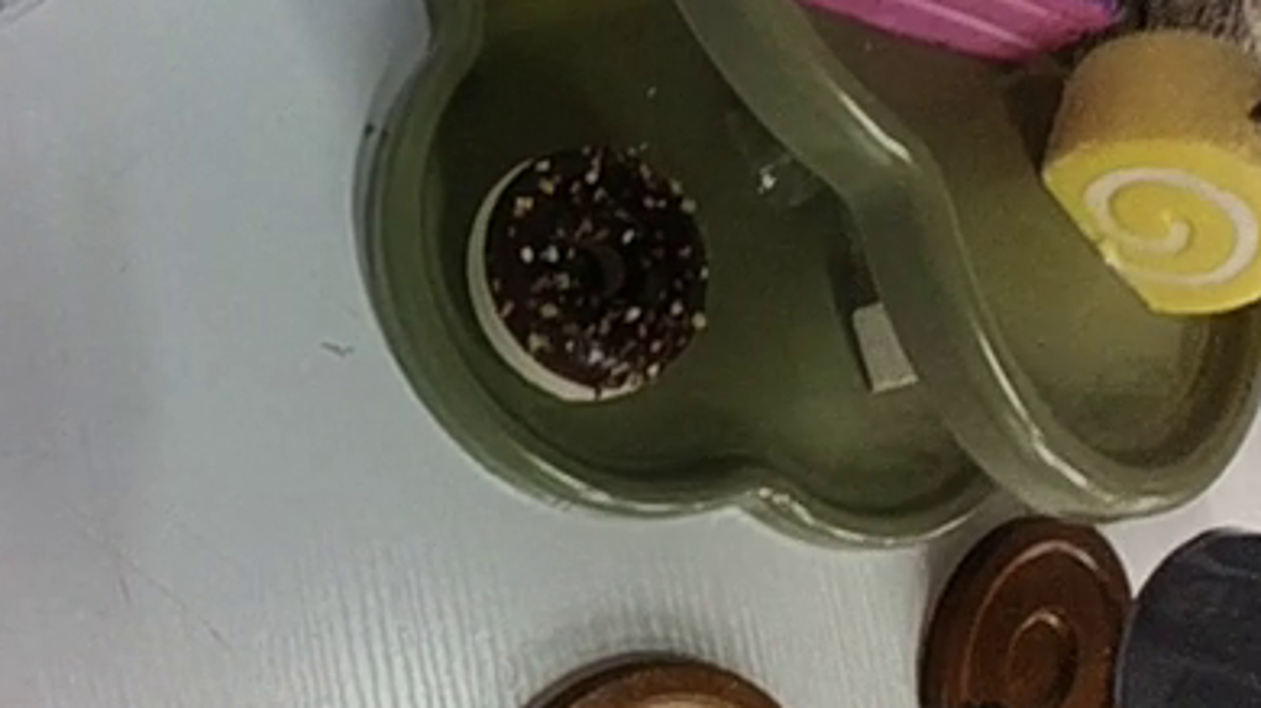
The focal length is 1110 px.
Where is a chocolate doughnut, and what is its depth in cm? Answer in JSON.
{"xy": [583, 257], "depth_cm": 28.7}
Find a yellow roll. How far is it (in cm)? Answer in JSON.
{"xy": [1165, 169], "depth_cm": 18.8}
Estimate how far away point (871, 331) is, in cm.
33.9
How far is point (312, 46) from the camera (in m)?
0.312
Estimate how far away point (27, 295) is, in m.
0.270
